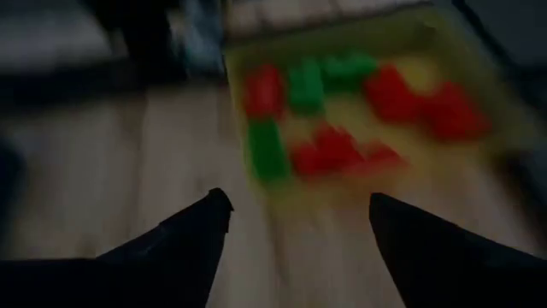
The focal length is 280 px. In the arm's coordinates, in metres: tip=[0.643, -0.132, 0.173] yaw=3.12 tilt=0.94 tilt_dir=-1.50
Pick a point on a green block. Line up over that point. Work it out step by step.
Green block: pixel (267, 147)
Going straight down, the gripper lands at: (311, 278)
Offset right in the image ~ -0.036 m
Offset up in the image ~ 0.116 m
Image right, in the arm's axes = (cos(yaw), sin(yaw)) = (cos(3.12), sin(3.12)) = (-1.000, 0.022)
Image up, in the arm's axes = (-sin(yaw), cos(yaw)) = (-0.022, -1.000)
Move = offset right * image right + offset up * image up = -0.036 * (-1.000, 0.022) + 0.116 * (-0.022, -1.000) = (0.033, -0.117) m
Goal = tip + move = (0.643, -0.132) + (0.033, -0.117) = (0.676, -0.249) m
Distance to move = sqrt(0.033**2 + (-0.117)**2) = 0.122 m
Lined up before moving (within 0.02 m)? 0.122 >= 0.02, so no
